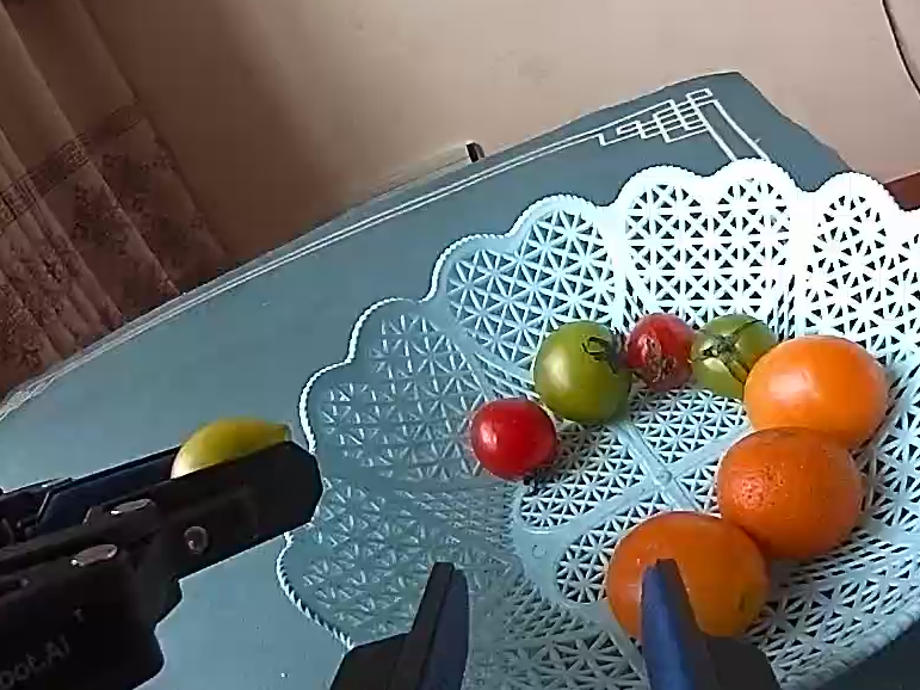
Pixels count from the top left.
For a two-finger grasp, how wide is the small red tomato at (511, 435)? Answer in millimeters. 28 mm
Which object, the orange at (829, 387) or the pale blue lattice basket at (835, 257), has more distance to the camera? the pale blue lattice basket
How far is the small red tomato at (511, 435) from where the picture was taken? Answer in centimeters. 23.7 cm
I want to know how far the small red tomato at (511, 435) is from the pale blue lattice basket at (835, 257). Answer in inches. 4.9 in
